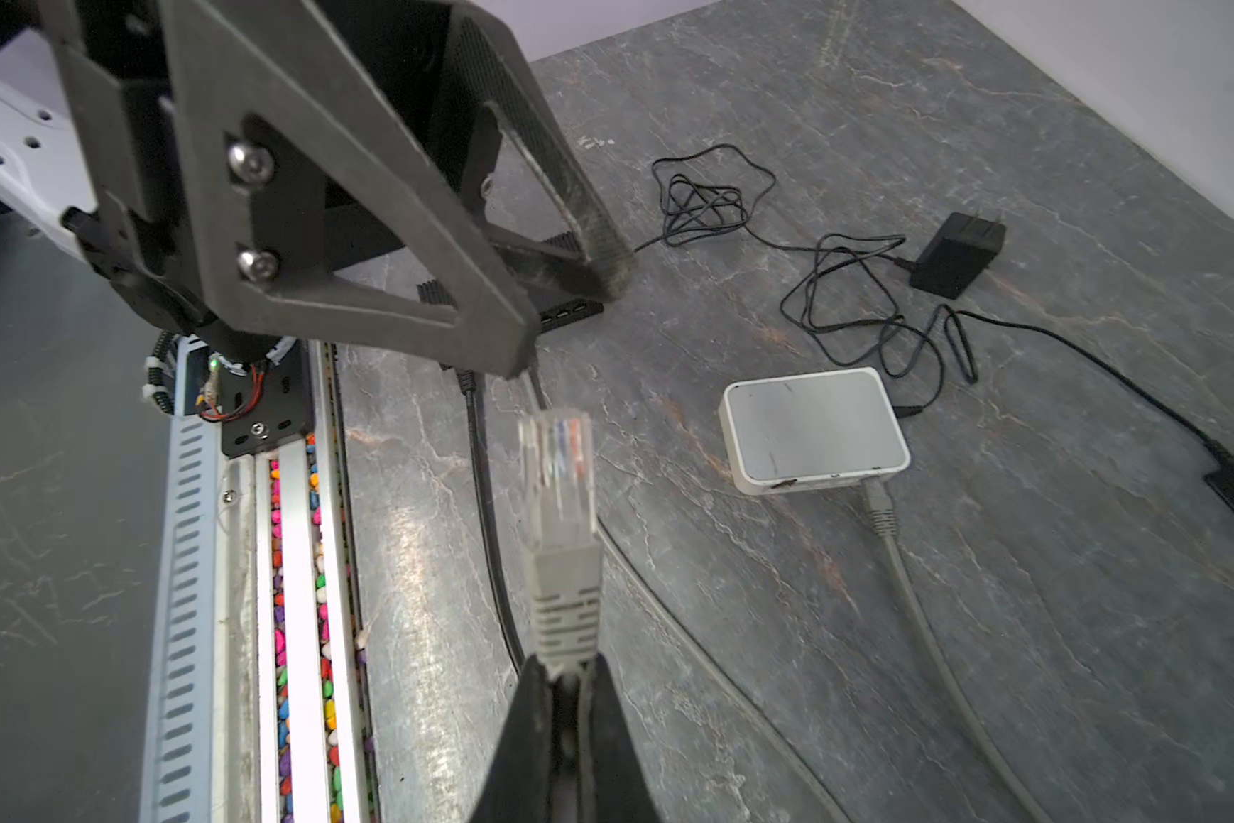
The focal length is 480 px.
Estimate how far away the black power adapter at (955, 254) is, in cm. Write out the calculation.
Actual span ~ 4.4 cm
Edges: (936, 231), (976, 278)
Apparent span = sqrt((976 - 936)**2 + (278 - 231)**2) = 62 px
Depth = focal length * actual span / apparent span = 480 * 4.4 / 62 = 34.1 cm
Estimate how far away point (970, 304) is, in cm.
36.2
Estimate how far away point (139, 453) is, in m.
0.390
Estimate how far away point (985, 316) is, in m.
0.357
